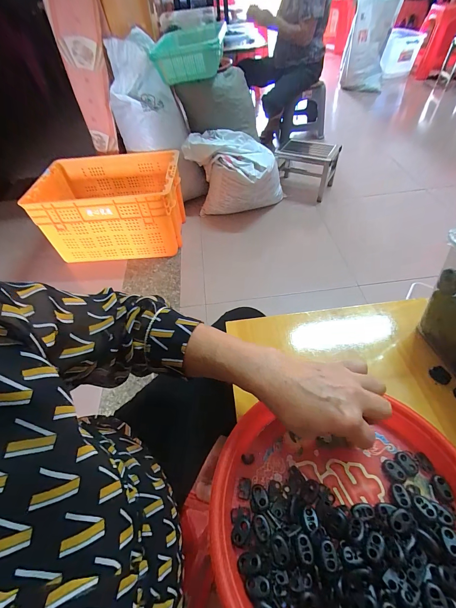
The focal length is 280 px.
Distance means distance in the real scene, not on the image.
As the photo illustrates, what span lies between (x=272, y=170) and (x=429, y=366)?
49.26 inches

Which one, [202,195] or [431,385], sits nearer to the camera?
[431,385]

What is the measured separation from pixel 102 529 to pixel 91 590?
0.028m

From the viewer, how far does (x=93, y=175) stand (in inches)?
53.48

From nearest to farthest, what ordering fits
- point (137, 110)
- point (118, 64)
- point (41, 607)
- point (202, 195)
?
point (41, 607), point (118, 64), point (137, 110), point (202, 195)

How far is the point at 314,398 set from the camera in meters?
0.240

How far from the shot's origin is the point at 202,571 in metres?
0.502

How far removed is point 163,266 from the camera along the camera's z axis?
1.275 m

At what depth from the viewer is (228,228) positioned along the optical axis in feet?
4.655

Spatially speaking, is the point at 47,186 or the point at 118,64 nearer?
the point at 118,64

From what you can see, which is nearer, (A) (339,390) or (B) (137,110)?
(A) (339,390)

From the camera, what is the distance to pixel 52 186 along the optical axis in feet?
4.443

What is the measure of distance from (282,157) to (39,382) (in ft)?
5.506

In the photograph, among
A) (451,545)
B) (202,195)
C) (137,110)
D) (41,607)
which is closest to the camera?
(41,607)

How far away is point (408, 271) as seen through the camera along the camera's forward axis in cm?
163.3

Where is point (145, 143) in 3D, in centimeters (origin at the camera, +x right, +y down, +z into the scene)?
(-37.8, -73.6, 127.5)

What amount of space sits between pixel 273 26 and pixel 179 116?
3.127 ft

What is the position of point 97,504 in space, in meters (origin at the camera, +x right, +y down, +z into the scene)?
(-0.087, 0.134, 0.186)

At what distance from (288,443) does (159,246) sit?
109.8 centimetres

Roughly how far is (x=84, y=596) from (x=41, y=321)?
7.09 inches

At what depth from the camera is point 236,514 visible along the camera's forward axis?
263mm

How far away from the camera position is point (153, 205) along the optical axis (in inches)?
42.28

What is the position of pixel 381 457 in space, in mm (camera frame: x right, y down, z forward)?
(156, 156, 283)
